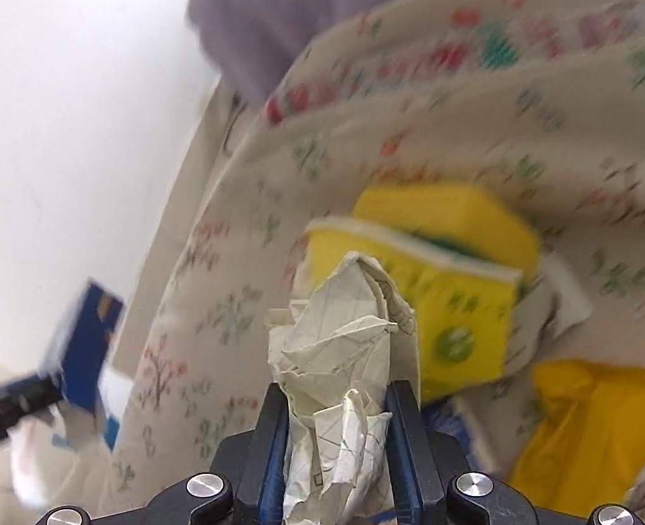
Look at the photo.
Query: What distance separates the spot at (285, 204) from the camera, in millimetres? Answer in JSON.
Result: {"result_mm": 280}
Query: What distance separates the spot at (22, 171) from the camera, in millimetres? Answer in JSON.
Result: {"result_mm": 572}
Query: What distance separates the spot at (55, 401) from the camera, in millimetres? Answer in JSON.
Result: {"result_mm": 160}
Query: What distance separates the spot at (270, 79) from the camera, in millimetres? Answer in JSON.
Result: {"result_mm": 304}
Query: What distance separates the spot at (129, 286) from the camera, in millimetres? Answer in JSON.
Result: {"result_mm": 764}
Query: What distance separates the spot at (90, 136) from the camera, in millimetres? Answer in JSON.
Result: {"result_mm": 707}
